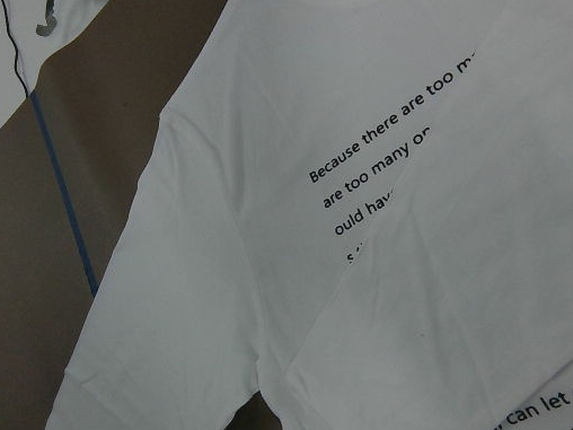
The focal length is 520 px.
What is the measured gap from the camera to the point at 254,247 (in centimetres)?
42.3

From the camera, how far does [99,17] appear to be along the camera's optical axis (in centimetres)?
55.9

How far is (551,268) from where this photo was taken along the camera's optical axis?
0.991 feet

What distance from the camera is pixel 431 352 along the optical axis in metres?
0.336

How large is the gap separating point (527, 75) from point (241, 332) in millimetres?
278

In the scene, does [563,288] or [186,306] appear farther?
[186,306]

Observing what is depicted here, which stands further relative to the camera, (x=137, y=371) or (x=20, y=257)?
(x=20, y=257)

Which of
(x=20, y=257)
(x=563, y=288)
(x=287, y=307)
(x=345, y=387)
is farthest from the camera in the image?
(x=20, y=257)

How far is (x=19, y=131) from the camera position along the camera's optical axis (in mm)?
623

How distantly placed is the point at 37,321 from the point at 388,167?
0.426 metres

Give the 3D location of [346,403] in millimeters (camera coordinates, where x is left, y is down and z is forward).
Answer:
(-42, 132, 365)

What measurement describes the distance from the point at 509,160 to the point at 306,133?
15.2 centimetres

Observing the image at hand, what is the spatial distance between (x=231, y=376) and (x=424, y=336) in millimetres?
165

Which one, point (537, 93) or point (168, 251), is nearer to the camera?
point (537, 93)

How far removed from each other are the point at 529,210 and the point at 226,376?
0.262 metres

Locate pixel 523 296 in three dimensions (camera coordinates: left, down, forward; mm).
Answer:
(-142, 49, 309)

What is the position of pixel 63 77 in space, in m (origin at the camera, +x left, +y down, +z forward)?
(0.246, -0.152, 0.584)

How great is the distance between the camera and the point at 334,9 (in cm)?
40.1

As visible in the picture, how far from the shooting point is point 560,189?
0.303 metres

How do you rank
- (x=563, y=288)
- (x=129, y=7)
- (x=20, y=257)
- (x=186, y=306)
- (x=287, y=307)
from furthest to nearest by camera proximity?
(x=20, y=257), (x=129, y=7), (x=186, y=306), (x=287, y=307), (x=563, y=288)

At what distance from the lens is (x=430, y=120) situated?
0.353m

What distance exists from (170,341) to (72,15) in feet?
1.726

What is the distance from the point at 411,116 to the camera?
360mm
